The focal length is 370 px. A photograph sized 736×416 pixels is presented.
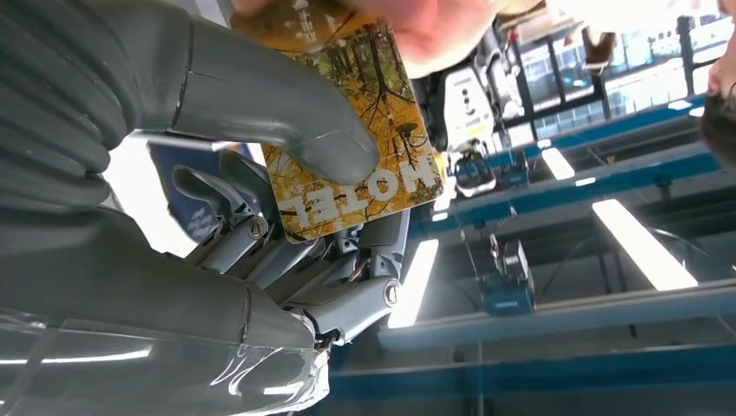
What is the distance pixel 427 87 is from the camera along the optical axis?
78.33 inches

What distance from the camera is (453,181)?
219.4cm

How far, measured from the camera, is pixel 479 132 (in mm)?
1967

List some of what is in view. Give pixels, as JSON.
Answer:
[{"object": "room key", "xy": [401, 143]}]

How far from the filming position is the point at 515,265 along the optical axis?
2.083 meters

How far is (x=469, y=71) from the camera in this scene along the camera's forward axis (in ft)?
6.210
